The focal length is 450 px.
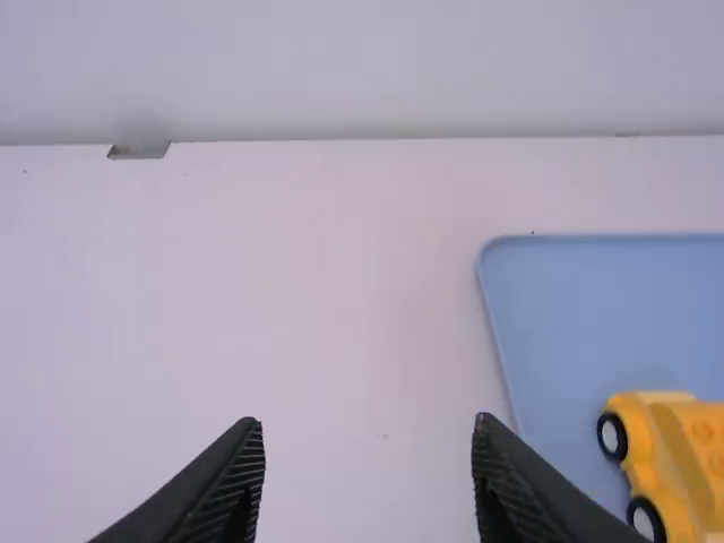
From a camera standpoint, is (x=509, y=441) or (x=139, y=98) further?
(x=139, y=98)

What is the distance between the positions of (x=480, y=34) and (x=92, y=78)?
0.416 meters

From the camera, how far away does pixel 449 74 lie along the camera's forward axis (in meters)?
0.481

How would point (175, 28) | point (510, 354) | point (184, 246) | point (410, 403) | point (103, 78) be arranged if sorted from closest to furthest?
1. point (410, 403)
2. point (510, 354)
3. point (184, 246)
4. point (175, 28)
5. point (103, 78)

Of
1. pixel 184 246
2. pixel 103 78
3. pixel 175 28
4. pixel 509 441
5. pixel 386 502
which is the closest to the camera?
pixel 509 441

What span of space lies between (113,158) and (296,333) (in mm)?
327

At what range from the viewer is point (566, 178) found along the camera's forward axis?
465 millimetres

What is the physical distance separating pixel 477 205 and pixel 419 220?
63 millimetres

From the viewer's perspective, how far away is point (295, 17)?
0.436 meters

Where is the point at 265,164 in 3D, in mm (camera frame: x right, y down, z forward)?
(-107, -122, 483)

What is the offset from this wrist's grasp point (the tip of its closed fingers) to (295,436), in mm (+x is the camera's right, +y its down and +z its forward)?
(-44, 67, 189)

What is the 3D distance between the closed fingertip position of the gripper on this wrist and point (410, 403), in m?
0.211

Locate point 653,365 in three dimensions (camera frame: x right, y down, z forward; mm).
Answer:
(207, 64, 314)

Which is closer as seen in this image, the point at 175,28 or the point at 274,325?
the point at 274,325

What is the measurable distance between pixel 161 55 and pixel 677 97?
1.887 ft

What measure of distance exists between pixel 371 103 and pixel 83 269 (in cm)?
34.0

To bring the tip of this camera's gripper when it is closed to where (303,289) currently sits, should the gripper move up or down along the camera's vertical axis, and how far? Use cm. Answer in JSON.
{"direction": "up", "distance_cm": 2.5}

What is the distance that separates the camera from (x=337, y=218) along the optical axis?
16.65 inches

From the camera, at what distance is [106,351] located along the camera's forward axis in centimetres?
32.5

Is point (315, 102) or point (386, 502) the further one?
point (315, 102)

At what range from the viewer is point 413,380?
309 mm

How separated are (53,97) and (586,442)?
0.615m

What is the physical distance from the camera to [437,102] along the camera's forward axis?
50.6 cm

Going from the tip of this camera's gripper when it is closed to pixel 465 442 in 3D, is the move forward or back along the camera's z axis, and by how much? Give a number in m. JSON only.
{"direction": "forward", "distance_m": 0.185}

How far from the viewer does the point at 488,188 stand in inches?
17.86

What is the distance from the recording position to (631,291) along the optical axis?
1.178 feet

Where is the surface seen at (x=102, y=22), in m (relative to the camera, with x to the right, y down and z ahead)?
(-0.259, -0.253, 0.436)
